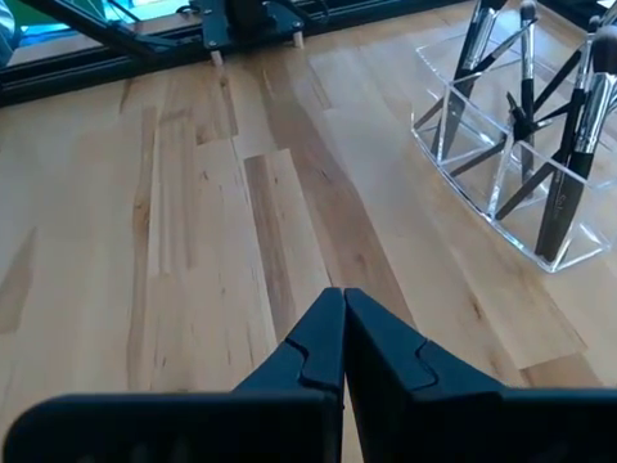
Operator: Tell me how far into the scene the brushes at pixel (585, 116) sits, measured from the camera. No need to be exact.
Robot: 24 centimeters.
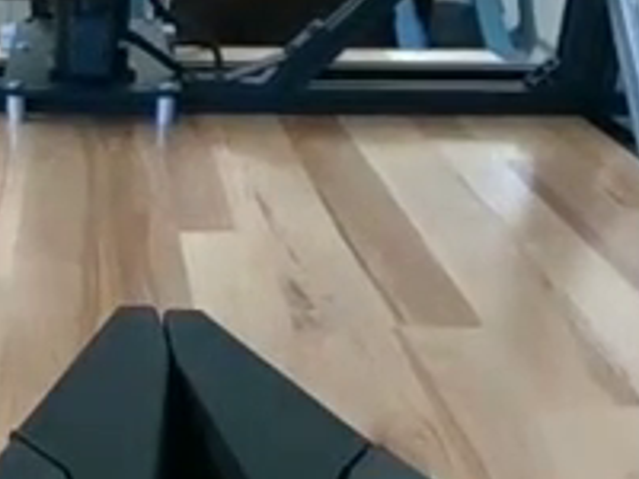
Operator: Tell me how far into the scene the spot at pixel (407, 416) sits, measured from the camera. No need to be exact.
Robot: 44 centimeters.
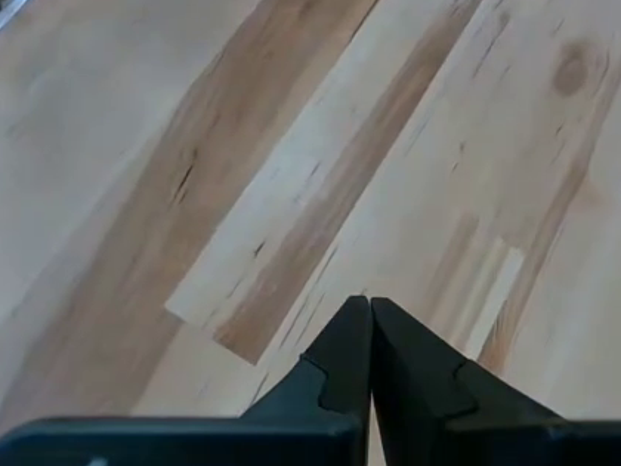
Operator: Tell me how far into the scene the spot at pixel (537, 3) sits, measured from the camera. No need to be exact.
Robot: 27 centimeters.
